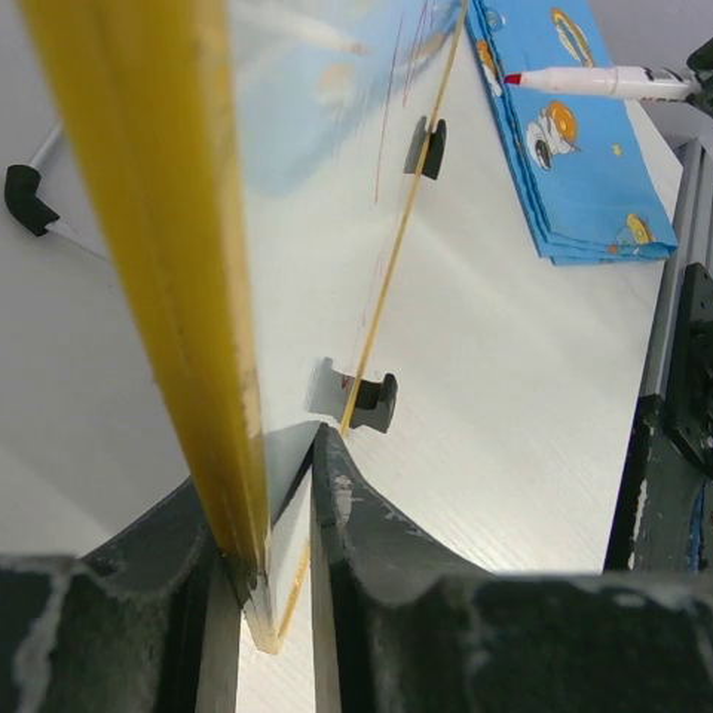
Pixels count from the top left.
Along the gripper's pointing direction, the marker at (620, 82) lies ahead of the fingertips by 11.6 centimetres.
